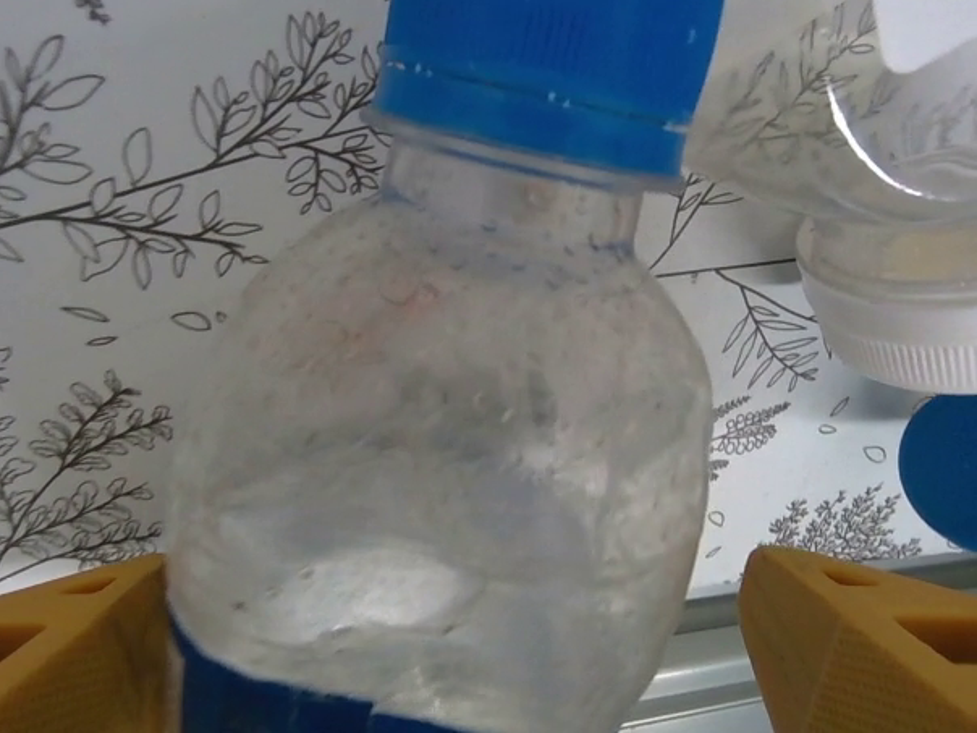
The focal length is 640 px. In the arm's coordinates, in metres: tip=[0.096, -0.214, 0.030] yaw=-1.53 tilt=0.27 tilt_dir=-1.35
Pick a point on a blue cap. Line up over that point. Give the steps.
Blue cap: at (938, 442)
Spot straight below the gripper: (429, 489)
Offset right in the image ≈ 0.090 m
Offset up in the image ≈ 0.005 m
Image right, in the arm's axes = (cos(yaw), sin(yaw)) = (cos(-1.53), sin(-1.53)) = (0.041, -0.999)
Image up, in the arm's axes = (-sin(yaw), cos(yaw)) = (0.999, 0.041)
Move = offset right · image right + offset up · image up = 0.090 · (0.041, -0.999) + 0.005 · (0.999, 0.041) = (0.009, -0.090) m
Goal = tip + move = (0.096, -0.214) + (0.009, -0.090) = (0.105, -0.304) m
Length of the move = √(0.009² + (-0.090)²) = 0.090 m
Lined up before moving (within 0.02 m)? 0.090 ≥ 0.02, so no
